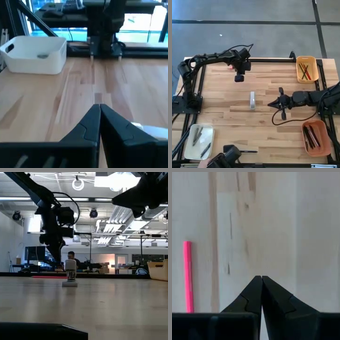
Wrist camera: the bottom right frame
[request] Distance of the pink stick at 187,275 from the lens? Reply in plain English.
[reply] The camera's distance to the pink stick at 187,275 comes out to 17.2 centimetres.
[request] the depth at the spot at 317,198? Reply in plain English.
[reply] Relative to the camera, the spot at 317,198 sits at a depth of 16.4 centimetres.
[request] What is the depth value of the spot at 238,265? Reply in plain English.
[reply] Relative to the camera, the spot at 238,265 sits at a depth of 17.0 centimetres.
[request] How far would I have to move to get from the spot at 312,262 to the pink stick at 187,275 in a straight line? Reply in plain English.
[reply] A straight line from the spot at 312,262 to the pink stick at 187,275 would be 14.2 centimetres long.
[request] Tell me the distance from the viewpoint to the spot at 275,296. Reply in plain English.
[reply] Relative to the camera, the spot at 275,296 sits at a depth of 7.4 centimetres.
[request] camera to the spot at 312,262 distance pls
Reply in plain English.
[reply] From where the picture was taken, the spot at 312,262 is about 16.8 centimetres away.
